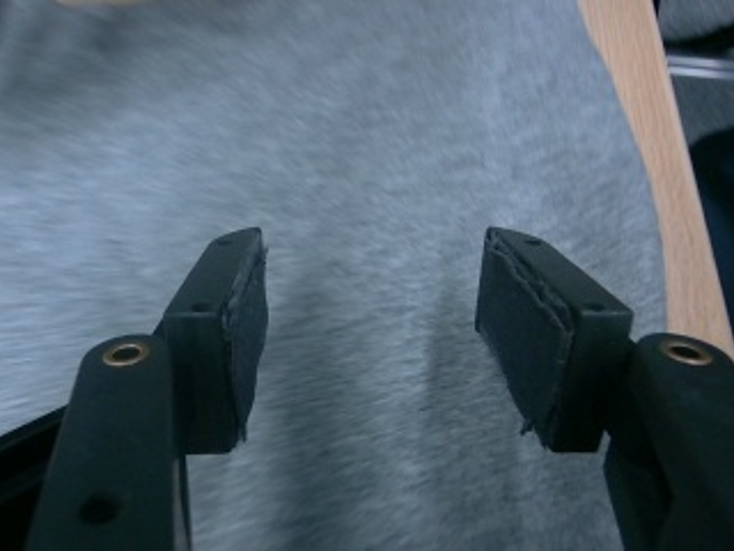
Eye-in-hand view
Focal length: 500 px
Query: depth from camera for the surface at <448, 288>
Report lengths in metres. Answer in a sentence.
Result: The distance between the camera and the surface at <448, 288> comes out to 0.146 m.
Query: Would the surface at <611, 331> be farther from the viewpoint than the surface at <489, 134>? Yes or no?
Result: No
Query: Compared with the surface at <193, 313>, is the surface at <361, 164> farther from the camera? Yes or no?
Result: Yes
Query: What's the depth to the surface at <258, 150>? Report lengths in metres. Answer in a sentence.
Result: The range from the camera to the surface at <258, 150> is 0.147 m.
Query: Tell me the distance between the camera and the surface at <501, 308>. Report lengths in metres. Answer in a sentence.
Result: The camera is separated from the surface at <501, 308> by 0.095 m.
